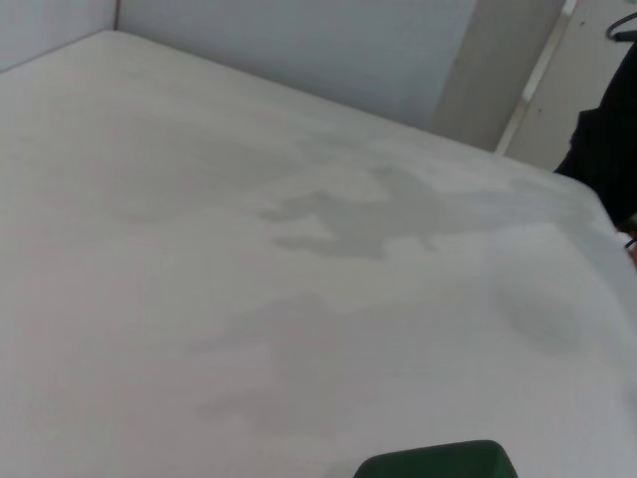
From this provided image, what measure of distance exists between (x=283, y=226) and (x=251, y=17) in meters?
0.356

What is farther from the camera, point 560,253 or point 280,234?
point 560,253

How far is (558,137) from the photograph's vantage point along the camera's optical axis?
1.699 m

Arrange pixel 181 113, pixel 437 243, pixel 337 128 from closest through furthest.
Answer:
pixel 437 243
pixel 181 113
pixel 337 128

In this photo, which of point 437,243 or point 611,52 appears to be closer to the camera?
point 437,243

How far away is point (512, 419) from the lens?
342mm

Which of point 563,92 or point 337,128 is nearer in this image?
point 337,128

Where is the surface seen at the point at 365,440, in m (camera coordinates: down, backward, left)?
(0.098, -0.300, -0.026)

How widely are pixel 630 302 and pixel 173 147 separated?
39.5 cm

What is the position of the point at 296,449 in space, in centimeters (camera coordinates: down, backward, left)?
(9.7, -28.5, 0.7)

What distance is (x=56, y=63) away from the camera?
58.3 centimetres

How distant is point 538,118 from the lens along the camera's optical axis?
170.0 cm

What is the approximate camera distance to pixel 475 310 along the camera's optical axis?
425 millimetres

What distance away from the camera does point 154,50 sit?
0.692 m

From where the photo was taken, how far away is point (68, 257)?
1.162 ft

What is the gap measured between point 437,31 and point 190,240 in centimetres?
43.3

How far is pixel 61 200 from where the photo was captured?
400mm

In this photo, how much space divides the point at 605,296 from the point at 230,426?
348 mm

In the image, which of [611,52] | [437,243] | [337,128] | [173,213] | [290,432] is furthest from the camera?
[611,52]

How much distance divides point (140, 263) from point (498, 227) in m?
0.324

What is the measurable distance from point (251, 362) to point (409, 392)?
0.090 meters

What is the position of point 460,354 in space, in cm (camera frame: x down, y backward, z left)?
(6.9, -37.8, -9.2)

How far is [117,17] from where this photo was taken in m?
0.713
